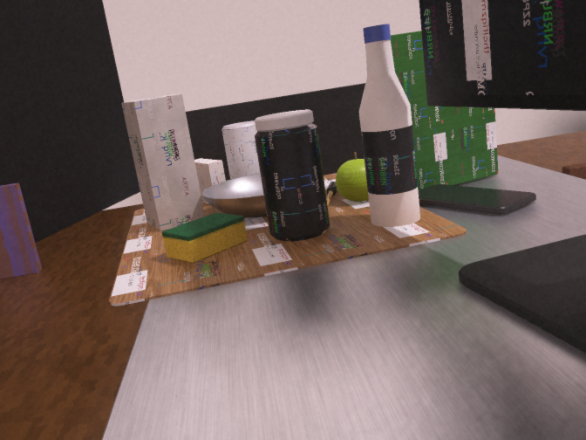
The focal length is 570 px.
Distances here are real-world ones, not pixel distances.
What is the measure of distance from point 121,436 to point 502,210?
499 mm

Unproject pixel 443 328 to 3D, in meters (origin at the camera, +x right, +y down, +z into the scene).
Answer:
(0.112, 0.081, 0.429)

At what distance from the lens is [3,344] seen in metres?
2.549

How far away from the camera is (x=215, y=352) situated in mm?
442

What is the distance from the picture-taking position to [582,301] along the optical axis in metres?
0.419

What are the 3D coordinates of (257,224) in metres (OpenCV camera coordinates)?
(-0.049, 0.007, 0.787)

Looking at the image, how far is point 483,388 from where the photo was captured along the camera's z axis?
34.8 centimetres

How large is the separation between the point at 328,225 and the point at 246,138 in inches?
12.21

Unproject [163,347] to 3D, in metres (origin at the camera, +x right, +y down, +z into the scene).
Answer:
(-0.106, 0.104, 0.462)

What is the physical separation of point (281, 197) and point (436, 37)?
0.242m

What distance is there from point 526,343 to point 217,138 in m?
1.011

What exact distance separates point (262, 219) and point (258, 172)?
0.177 metres

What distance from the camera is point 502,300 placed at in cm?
44.4

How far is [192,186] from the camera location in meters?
0.841

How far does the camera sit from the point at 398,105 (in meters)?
0.654

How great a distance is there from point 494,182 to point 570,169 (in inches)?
44.85

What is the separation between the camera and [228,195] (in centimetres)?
90.6

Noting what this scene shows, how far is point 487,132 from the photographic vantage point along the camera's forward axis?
851mm
